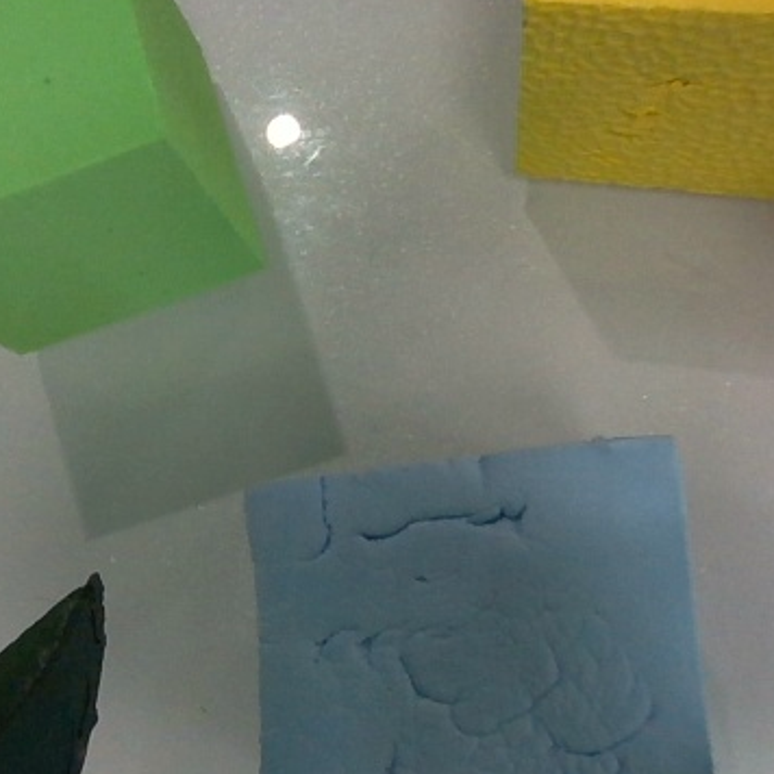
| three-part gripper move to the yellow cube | Right: 5.0 cm, then up: 5.4 cm, then forward: 7.1 cm |
